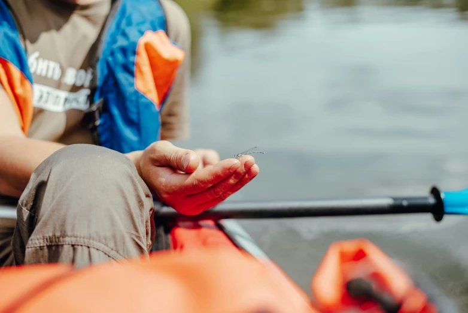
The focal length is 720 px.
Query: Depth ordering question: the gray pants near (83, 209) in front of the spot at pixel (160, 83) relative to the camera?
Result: yes
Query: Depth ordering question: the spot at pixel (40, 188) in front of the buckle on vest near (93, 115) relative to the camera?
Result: yes
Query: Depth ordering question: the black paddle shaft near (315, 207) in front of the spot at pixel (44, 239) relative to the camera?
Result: no
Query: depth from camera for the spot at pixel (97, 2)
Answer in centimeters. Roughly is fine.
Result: Maybe 130 cm.
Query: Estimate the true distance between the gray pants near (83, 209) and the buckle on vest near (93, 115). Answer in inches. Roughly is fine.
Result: I'd say 19 in.
